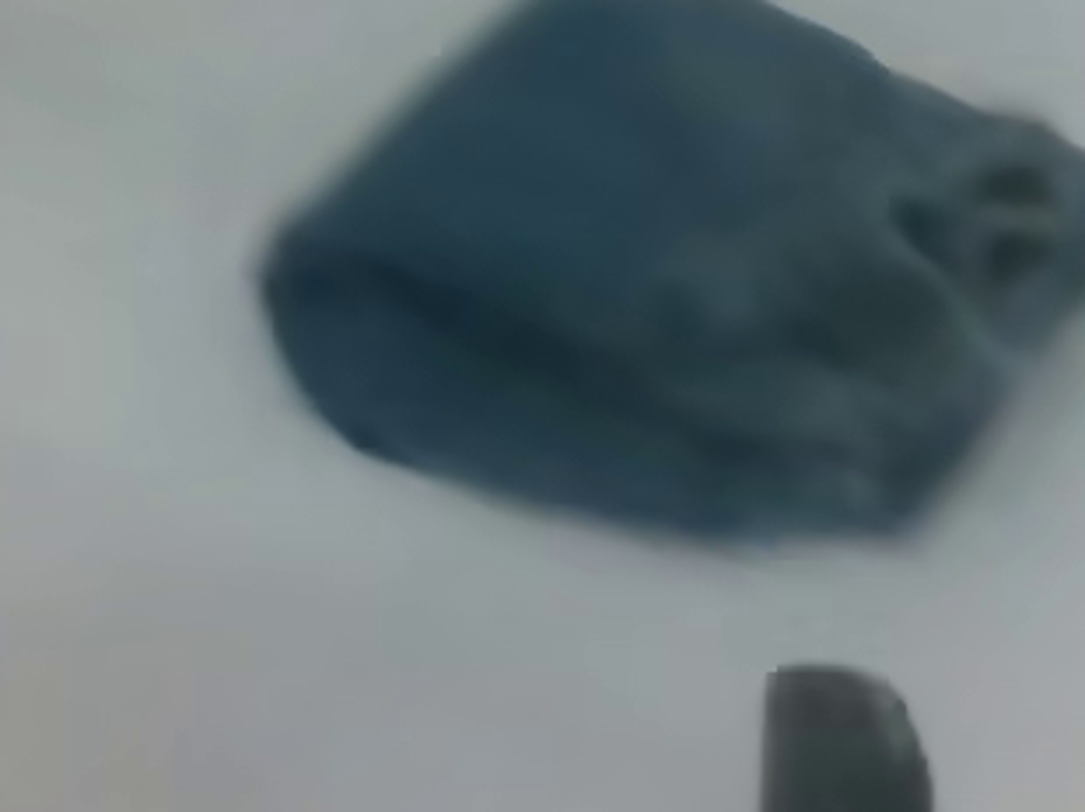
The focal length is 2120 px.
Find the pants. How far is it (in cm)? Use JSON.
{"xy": [656, 260], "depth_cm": 68.5}
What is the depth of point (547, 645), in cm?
65.4
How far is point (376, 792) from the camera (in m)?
0.622
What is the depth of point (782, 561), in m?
0.670
